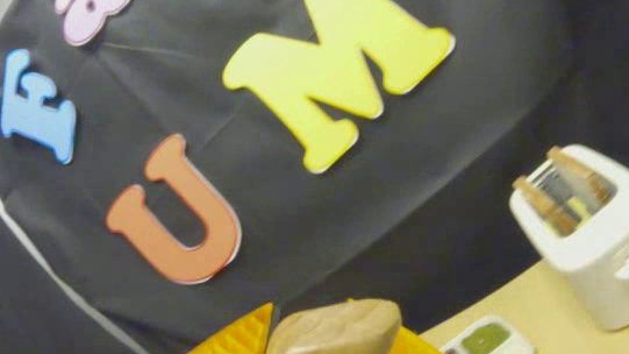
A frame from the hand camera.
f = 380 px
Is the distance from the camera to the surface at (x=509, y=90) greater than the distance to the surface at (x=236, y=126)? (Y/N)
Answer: N
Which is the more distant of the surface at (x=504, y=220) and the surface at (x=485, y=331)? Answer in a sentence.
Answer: The surface at (x=504, y=220) is farther.
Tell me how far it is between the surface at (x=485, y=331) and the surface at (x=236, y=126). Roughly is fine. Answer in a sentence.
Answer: I get 0.62m.
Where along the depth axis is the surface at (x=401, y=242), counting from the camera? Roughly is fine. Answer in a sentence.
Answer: That's 0.71m.
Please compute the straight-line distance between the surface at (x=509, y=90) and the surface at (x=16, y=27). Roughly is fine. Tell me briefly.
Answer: Around 1.31m, point to point.
